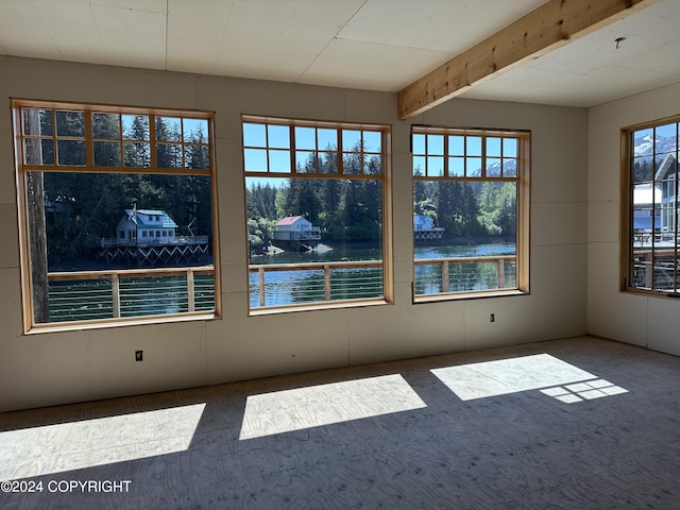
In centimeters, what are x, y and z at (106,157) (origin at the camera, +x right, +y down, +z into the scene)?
(-219, -91, 425)

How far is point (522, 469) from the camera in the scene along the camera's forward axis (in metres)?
2.83

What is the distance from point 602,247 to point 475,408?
11.5 feet

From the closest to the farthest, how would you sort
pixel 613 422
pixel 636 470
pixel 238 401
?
pixel 636 470 < pixel 613 422 < pixel 238 401

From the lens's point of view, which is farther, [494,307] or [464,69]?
[494,307]

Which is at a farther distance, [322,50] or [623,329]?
[623,329]

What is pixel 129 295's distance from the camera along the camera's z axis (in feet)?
16.1

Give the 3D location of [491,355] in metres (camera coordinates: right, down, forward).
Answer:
(1.81, 1.20, 5.39)

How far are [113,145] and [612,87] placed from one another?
542 cm

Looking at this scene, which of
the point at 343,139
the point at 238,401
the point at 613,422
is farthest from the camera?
the point at 343,139

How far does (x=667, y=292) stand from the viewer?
5.32 meters

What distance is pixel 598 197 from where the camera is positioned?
604 centimetres

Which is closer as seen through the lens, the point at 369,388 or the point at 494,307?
the point at 369,388

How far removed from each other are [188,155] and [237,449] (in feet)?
9.23

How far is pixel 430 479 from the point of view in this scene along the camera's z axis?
2.75 meters

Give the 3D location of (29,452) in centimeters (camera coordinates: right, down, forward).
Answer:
(-220, 139, 319)

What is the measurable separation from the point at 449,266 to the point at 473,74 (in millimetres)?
2886

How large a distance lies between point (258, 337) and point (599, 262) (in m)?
4.60

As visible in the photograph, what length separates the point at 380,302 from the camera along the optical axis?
5.24m

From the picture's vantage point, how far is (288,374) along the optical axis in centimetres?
479

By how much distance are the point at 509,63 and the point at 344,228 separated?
3059 mm

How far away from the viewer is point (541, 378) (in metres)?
4.52

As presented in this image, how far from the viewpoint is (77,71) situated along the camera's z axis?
13.2ft
